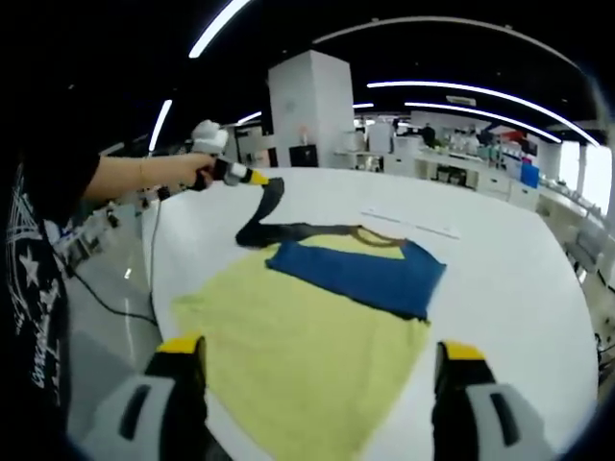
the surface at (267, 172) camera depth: 5 ft
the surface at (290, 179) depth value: 4 ft
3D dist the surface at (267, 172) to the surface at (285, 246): 4 ft
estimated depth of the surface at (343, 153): 9 ft
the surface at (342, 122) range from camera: 10 ft
